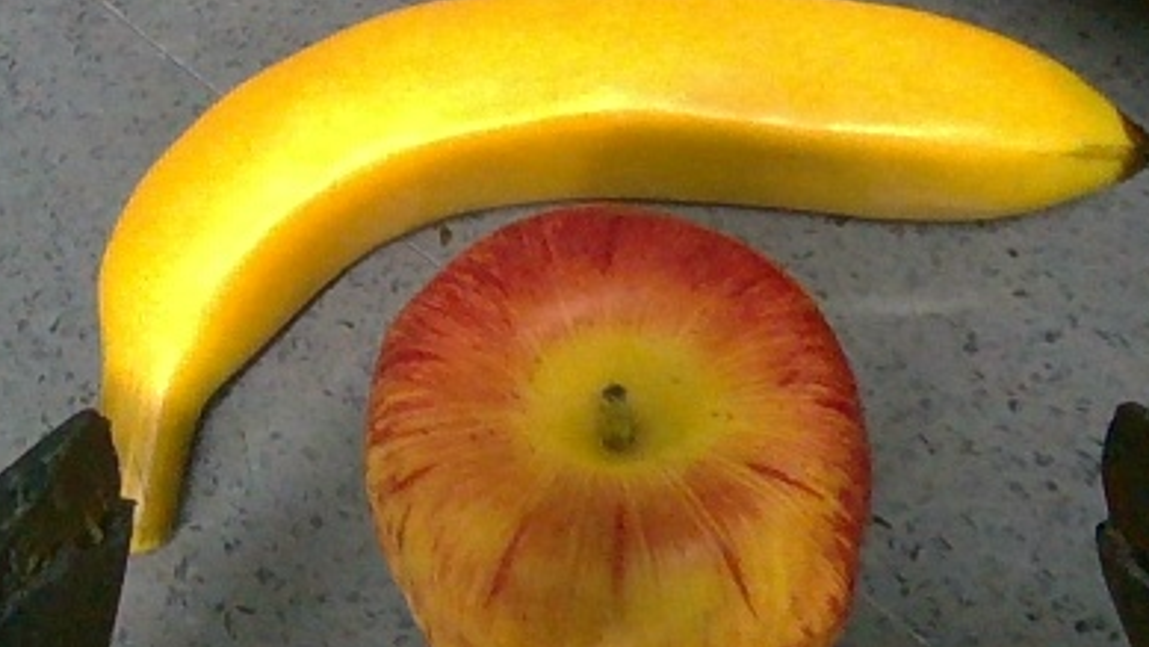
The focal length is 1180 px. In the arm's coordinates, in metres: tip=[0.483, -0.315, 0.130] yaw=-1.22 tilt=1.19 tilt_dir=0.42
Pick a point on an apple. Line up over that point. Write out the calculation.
Apple: at (615, 471)
Spot straight below the gripper: (611, 572)
Offset right in the image ≈ 0.001 m
Offset up in the image ≈ 0.014 m
Image right, in the arm's axes = (cos(yaw), sin(yaw)) = (cos(-1.22), sin(-1.22)) = (0.344, -0.939)
Image up, in the arm's axes = (-sin(yaw), cos(yaw)) = (0.939, 0.344)
Move = offset right × image right + offset up × image up = 0.001 × (0.344, -0.939) + 0.014 × (0.939, 0.344) = (0.013, 0.004) m
Goal = tip + move = (0.483, -0.315) + (0.013, 0.004) = (0.496, -0.311) m
Distance to move = √(0.013² + 0.004²) = 0.014 m
Lined up before moving (within 0.02 m)? 0.014 < 0.02, so yes
